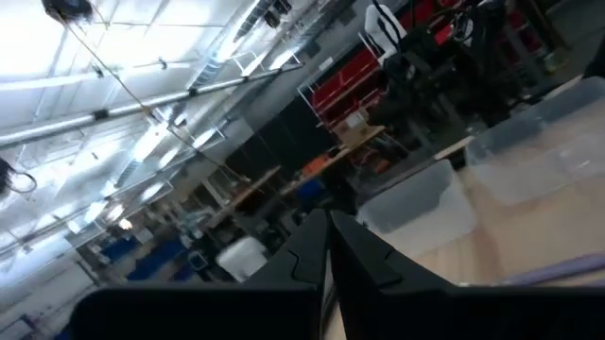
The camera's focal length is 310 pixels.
Which is nearer to us in this shot, point 44,25 or point 271,120?
Point 44,25
Which is nearer to us in this shot, point 316,35 or point 19,143?
Point 19,143
Tell me the distance from the viewpoint to point 57,284.
Approximately 12.9 feet
Using depth, how far is point 44,25 from point 171,133?
Approximately 7.7 feet
Give the depth of point 75,251 relative to the camera.
Approximately 14.1 feet
How far is point 171,133 from where the picture was taken?
Approximately 15.3 feet
